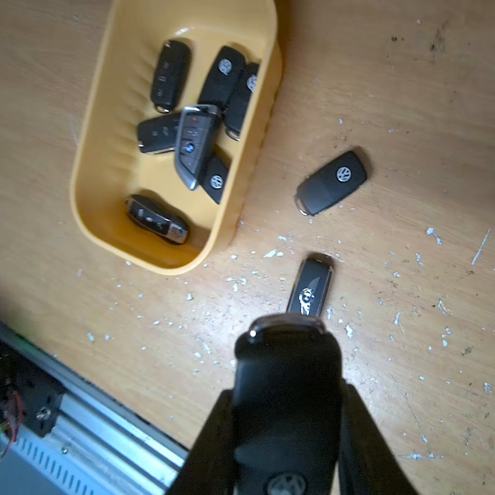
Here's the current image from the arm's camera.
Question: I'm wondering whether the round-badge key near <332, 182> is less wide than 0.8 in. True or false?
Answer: False

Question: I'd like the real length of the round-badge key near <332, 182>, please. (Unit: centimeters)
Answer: ~6.8 cm

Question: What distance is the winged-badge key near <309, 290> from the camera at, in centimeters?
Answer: ~25.9 cm

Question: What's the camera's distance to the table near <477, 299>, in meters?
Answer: ~0.240 m

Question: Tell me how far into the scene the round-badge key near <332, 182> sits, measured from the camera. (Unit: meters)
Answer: ~0.253 m

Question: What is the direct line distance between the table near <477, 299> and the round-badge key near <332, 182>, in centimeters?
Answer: ~15.7 cm

